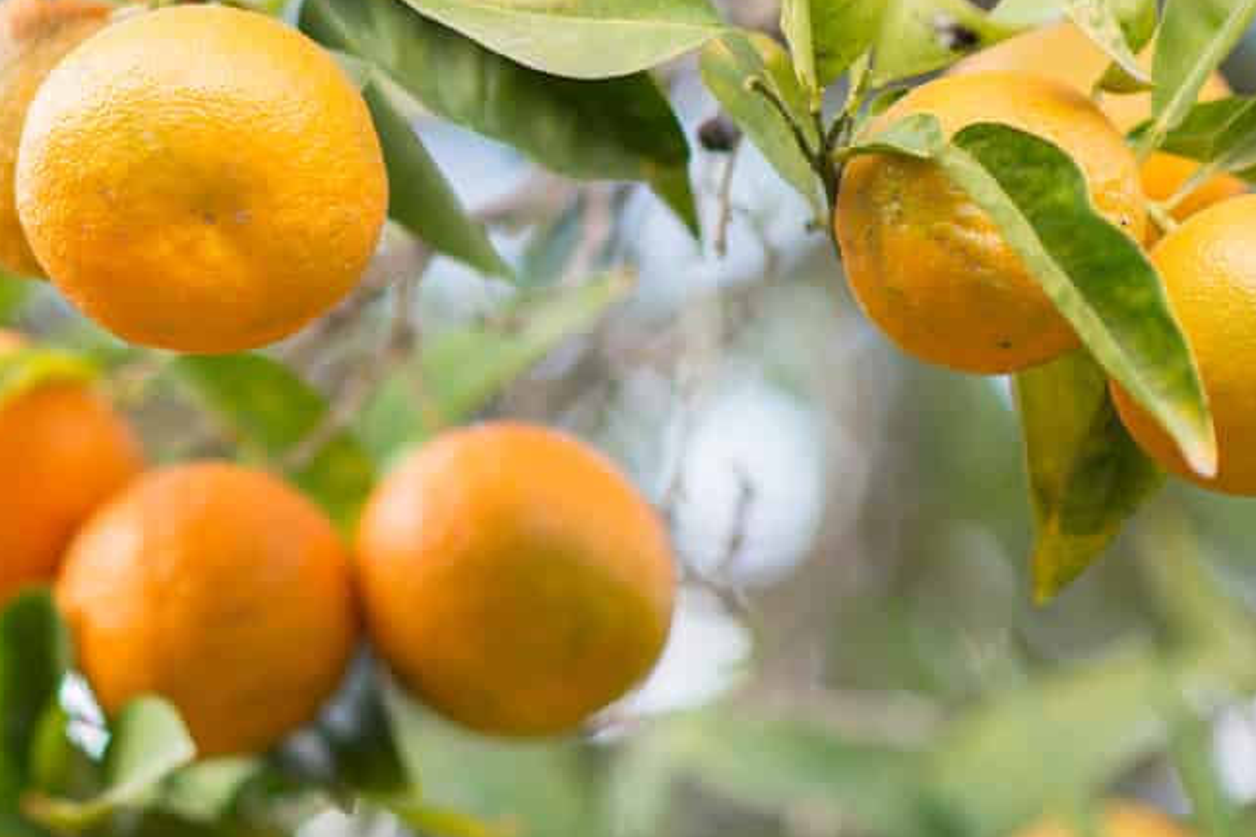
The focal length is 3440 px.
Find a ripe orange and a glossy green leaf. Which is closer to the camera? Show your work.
Ripe orange: pixel (202, 179), depth ≈ 59.9 cm
Glossy green leaf: pixel (470, 66), depth ≈ 66.4 cm
Comparison: 59.9 < 66.4
Closer to the camera: ripe orange
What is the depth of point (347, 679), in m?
0.77
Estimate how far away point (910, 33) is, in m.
0.61
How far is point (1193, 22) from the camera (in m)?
0.62
